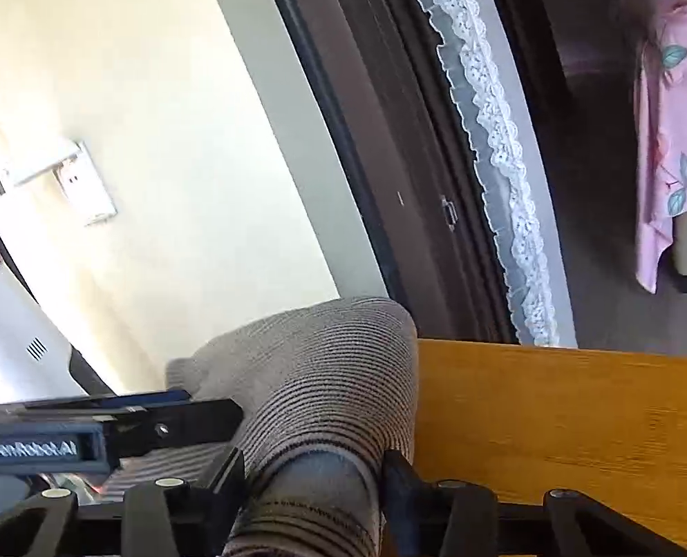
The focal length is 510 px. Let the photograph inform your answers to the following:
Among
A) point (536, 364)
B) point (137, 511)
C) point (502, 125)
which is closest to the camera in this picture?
point (137, 511)

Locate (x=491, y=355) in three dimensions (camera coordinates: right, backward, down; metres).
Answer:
(0.092, -0.310, 0.046)

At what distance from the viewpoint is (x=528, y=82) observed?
2.639 metres

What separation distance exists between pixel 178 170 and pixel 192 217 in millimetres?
59

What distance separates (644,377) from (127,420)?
253 millimetres

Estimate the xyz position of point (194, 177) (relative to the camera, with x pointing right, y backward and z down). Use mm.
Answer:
(-159, -538, -112)

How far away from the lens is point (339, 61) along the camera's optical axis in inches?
19.31

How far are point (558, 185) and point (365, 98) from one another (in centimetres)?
154.4

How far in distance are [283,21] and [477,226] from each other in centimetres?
37.2

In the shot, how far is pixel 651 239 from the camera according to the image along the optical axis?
955 millimetres

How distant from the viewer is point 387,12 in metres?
0.531

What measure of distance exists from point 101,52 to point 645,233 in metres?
1.023

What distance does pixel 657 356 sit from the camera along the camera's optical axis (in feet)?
0.827

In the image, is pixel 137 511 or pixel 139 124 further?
pixel 139 124

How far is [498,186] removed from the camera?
0.714 meters

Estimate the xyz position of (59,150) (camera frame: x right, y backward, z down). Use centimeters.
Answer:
(-35.9, -57.9, -17.4)

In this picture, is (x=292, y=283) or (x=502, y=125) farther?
(x=502, y=125)

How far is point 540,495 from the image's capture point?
208 mm

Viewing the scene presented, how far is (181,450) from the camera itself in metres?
0.187

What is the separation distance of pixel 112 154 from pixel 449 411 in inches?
20.16

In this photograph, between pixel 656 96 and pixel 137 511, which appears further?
pixel 656 96

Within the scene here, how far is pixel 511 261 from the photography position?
2.508ft

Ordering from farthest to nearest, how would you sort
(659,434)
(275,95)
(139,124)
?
(139,124) → (275,95) → (659,434)
